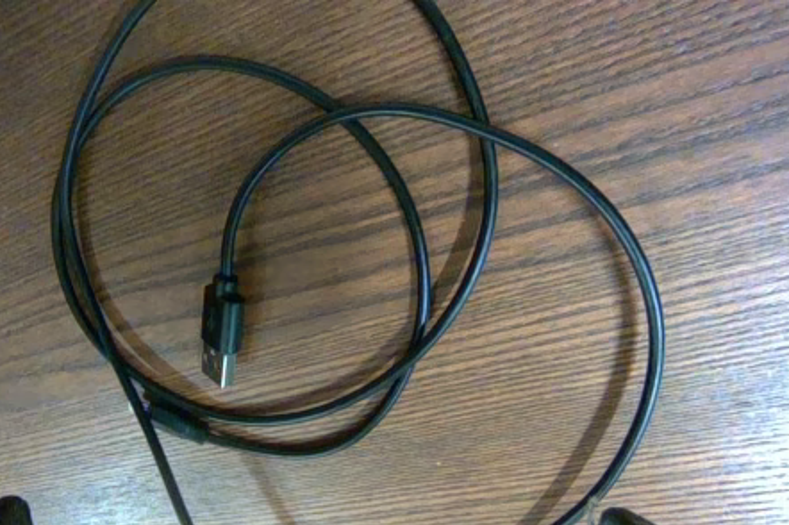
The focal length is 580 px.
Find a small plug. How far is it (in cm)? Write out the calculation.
Position in the image: (222, 327)
Opposite edges: (219, 384), (224, 277)
Size in pixels = √((224 − 219)² + (384 − 277)²) = 107 px
Real size ≈ 3.4 cm
Distance from the camera = focal length × real size / size in pixels = 580 × 3.4 / 107 = 18.4 cm
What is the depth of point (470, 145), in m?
0.147
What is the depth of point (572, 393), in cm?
15.9
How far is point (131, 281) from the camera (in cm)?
18.7
